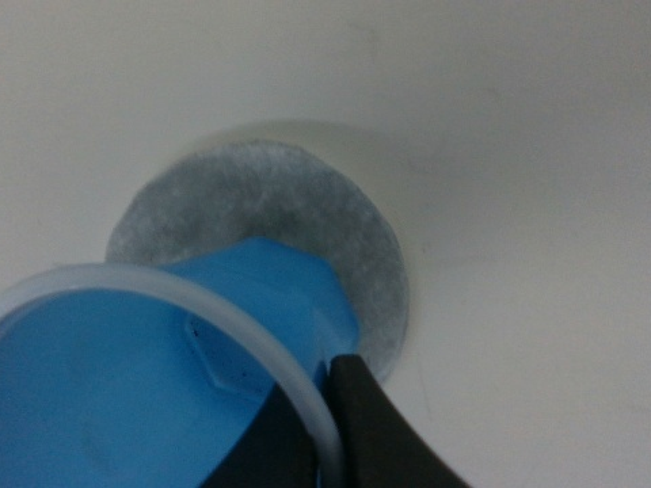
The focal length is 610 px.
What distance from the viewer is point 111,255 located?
6.81 inches

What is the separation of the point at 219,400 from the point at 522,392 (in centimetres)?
8.5

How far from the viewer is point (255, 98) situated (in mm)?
174

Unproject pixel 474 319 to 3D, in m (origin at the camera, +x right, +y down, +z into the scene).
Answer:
(0.042, 0.021, 0.176)

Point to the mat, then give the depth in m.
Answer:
[259, 204], 0.169 m

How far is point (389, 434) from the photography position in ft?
0.287

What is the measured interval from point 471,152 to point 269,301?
70mm

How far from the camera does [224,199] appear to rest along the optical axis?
170 mm

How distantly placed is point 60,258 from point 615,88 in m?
0.163

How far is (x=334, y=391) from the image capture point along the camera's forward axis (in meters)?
0.103

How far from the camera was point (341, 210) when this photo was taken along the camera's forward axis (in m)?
0.169

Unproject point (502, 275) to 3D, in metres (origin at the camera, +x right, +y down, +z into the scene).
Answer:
(0.049, 0.009, 0.176)

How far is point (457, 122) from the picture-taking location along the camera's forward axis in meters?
0.173

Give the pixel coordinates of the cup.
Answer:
(125, 393)

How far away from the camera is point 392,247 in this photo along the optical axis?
17.1 centimetres

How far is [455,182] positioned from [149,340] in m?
0.095
